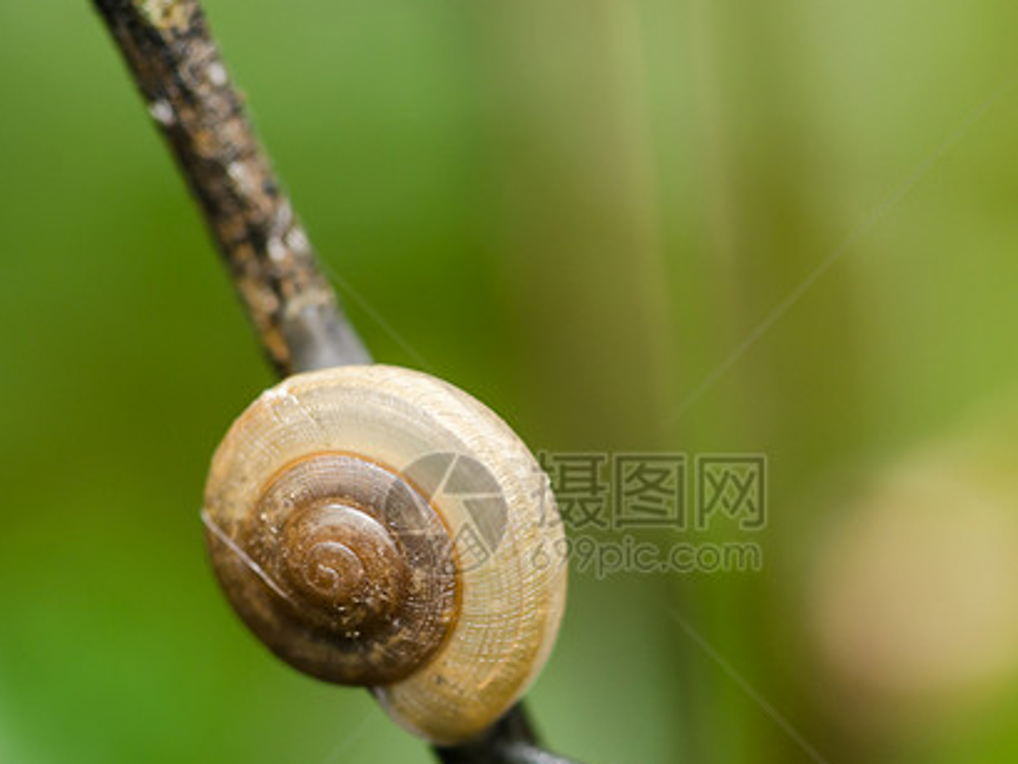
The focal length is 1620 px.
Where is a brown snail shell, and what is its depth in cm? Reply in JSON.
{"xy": [389, 541], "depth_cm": 6.1}
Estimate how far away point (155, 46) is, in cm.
5.2
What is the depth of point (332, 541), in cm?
6.1
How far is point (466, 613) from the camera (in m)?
0.06
